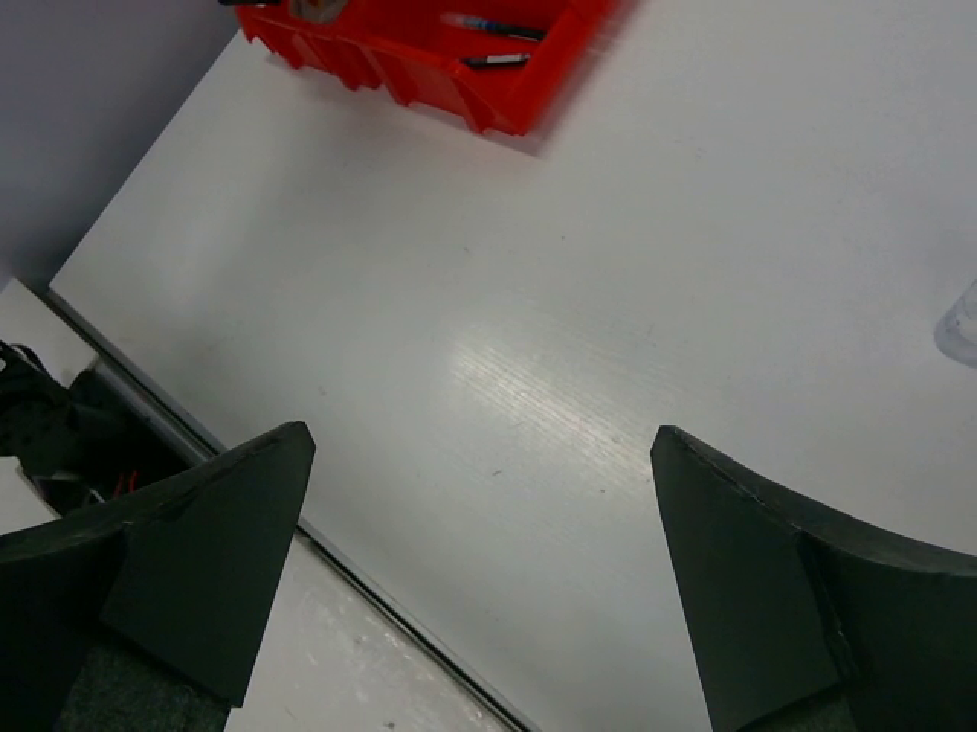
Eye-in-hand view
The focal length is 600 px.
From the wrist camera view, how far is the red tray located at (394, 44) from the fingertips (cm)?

roughly 41.4 cm

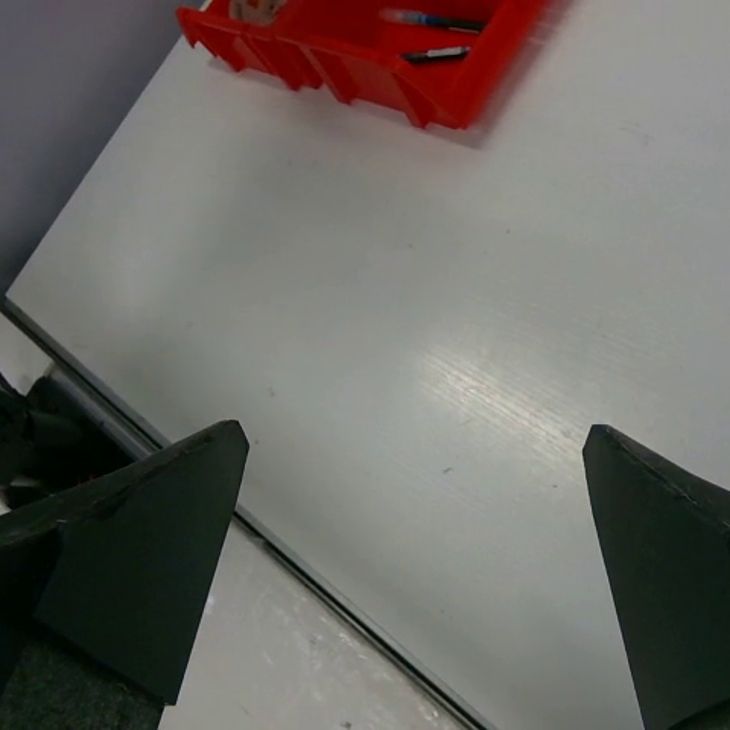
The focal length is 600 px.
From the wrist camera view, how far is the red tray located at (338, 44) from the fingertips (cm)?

roughly 40.5 cm

